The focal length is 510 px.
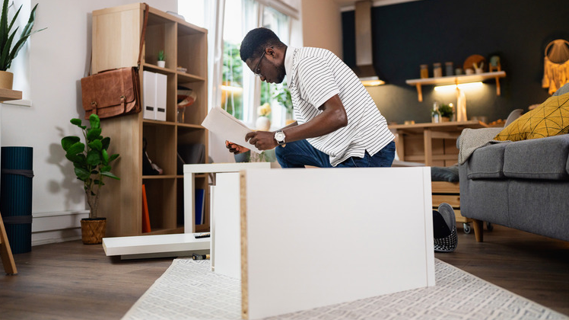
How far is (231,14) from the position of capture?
504 cm

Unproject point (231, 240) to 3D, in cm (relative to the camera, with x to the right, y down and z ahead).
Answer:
(-19, 29, 180)

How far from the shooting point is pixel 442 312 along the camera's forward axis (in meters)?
1.32

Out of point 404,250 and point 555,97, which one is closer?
point 404,250

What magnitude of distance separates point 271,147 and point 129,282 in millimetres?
694

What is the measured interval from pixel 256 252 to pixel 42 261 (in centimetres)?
145

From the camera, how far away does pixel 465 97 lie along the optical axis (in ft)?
21.1

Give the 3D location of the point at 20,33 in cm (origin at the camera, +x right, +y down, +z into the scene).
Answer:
(-154, -74, 296)

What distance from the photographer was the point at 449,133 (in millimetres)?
5582

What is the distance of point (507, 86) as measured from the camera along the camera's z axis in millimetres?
6204

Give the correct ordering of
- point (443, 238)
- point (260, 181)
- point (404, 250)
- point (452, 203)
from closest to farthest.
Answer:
1. point (260, 181)
2. point (404, 250)
3. point (443, 238)
4. point (452, 203)

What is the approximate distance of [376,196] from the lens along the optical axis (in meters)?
1.52

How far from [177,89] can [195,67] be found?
27 cm

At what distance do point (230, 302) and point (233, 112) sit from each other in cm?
366

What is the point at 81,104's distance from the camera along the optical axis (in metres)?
3.28

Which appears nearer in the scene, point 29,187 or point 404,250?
point 404,250

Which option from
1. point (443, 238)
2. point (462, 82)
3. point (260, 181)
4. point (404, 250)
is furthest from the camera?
point (462, 82)

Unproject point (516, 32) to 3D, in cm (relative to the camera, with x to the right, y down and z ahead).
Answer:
(286, -157, 619)

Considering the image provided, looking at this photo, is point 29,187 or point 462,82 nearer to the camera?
point 29,187

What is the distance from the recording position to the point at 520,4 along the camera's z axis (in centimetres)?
619

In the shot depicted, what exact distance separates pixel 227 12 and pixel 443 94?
309 centimetres

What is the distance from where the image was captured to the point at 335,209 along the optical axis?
1422 mm

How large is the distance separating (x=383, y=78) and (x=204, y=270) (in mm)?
5371
